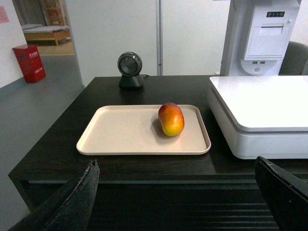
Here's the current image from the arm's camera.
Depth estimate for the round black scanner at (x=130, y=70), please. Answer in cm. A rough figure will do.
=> 72 centimeters
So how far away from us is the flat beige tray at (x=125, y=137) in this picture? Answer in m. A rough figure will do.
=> 0.48 meters
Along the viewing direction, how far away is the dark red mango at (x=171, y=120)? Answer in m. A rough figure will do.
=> 0.45 meters
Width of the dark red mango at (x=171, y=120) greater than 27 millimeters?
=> yes
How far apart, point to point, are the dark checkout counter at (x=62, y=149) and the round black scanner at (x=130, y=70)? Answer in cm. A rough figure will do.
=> 39 centimeters
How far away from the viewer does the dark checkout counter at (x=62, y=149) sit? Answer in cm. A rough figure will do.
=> 45 centimeters
